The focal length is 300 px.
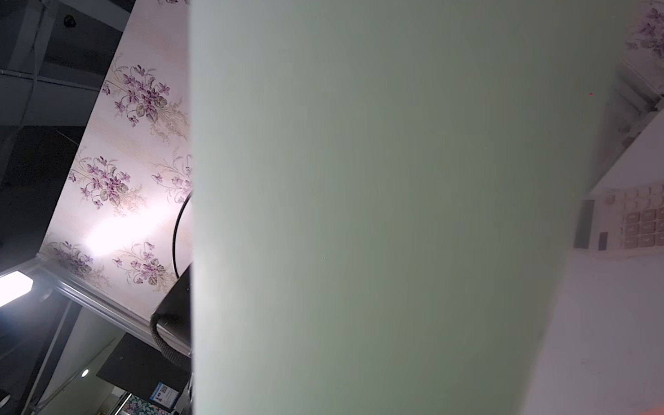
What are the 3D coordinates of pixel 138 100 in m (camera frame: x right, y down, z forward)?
(-0.421, -0.215, 0.643)

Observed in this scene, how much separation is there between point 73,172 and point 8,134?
2381 mm

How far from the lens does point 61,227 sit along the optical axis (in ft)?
2.263

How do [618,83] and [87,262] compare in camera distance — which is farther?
[87,262]

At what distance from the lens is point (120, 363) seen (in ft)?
2.598

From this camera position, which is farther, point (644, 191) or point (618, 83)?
point (618, 83)

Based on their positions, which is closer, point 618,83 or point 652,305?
point 652,305

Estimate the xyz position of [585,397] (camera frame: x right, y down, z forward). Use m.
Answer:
(0.344, 0.244, 0.424)

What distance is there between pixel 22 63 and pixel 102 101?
84.51 inches

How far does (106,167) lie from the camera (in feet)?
2.190

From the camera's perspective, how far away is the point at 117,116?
0.646 metres

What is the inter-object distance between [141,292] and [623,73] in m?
1.130

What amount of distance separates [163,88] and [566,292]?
85.0 centimetres

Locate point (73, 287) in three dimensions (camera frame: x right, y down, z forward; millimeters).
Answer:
(-646, 185, 697)

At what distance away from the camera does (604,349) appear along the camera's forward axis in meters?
0.441

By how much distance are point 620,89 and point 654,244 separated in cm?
33.6

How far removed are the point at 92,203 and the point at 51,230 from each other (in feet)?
0.439

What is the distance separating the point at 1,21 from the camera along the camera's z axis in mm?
1804

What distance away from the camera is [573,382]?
44.6 centimetres

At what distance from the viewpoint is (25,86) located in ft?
6.495

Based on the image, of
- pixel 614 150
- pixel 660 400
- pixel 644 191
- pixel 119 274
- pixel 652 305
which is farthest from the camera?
pixel 119 274

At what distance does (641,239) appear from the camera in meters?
0.473

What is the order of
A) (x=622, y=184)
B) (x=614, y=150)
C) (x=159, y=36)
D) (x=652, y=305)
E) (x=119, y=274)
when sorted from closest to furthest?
(x=652, y=305), (x=622, y=184), (x=159, y=36), (x=614, y=150), (x=119, y=274)
